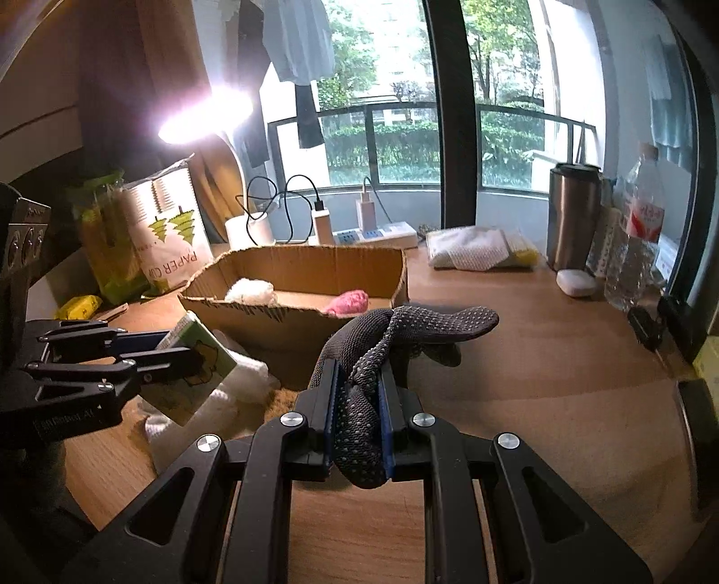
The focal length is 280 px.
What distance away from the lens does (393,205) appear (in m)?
1.888

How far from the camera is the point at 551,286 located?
0.322 metres

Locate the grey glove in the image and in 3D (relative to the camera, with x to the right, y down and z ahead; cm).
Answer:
(404, 327), at (2.5, 1.7, 13.5)

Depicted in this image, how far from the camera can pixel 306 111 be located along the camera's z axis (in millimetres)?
1301

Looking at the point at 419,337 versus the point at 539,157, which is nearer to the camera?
the point at 419,337

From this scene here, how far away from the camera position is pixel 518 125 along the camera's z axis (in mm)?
1456

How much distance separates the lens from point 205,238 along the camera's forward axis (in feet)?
1.506

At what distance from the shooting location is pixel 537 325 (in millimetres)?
267

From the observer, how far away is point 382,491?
157 mm

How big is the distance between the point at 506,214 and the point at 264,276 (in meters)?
1.822

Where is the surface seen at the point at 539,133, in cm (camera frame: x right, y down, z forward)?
(135.5, -117.7, 143.8)

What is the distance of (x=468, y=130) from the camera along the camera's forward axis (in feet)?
1.477

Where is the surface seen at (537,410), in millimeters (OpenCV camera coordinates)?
(156, 100, 183)

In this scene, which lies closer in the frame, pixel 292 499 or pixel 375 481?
pixel 375 481

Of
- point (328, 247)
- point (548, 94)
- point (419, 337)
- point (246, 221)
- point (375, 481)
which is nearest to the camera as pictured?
point (375, 481)

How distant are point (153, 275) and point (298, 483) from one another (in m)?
0.448

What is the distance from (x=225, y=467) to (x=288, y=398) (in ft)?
0.488

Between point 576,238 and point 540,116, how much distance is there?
6.182 feet
